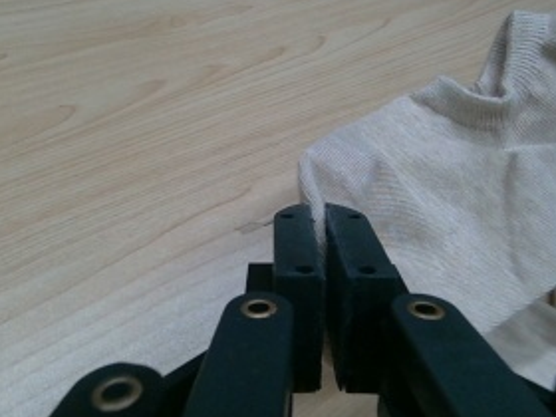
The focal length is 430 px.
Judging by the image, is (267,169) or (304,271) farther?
(267,169)

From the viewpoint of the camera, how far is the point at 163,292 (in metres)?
0.160

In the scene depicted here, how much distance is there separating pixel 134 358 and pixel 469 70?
0.268 m

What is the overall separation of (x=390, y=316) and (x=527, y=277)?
75mm

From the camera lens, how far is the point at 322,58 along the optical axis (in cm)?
27.9

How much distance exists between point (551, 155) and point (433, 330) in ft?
0.383

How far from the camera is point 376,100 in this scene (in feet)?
0.835

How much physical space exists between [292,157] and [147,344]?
0.368 feet

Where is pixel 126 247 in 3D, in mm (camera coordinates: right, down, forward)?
(-61, 16, 172)

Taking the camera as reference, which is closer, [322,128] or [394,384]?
[394,384]

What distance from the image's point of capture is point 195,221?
7.22 inches

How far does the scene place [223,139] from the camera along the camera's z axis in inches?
8.58

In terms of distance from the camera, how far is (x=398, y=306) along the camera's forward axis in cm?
7.1

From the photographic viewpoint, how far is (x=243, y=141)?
0.219 meters

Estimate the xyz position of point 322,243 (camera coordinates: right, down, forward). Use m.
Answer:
(0.010, 0.008, 0.100)

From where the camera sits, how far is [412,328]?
6.5 centimetres

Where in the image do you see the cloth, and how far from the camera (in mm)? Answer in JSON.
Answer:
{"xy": [491, 177], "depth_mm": 148}

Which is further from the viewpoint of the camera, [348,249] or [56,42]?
[56,42]
